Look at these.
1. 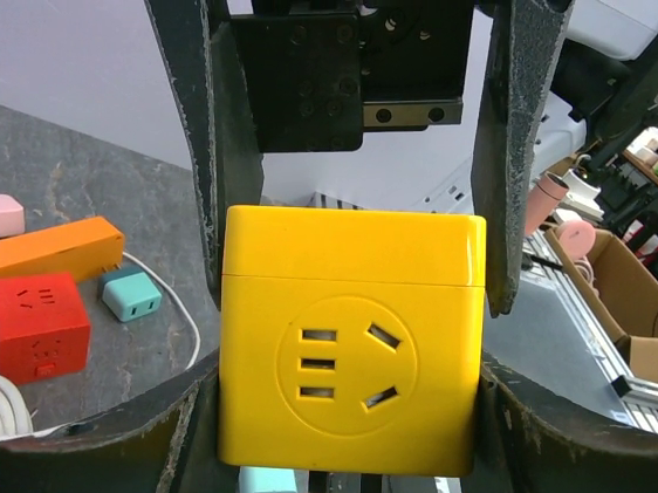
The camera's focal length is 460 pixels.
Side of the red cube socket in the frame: left.
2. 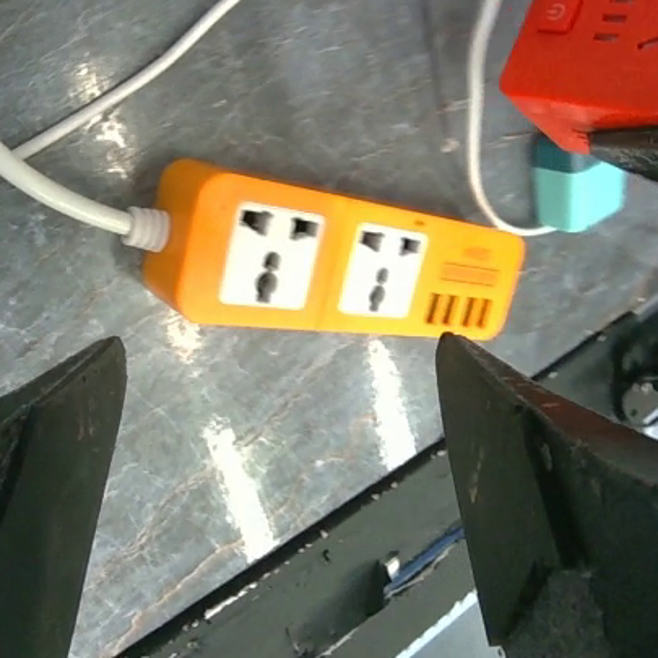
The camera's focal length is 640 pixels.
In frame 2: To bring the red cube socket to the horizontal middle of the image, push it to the left.
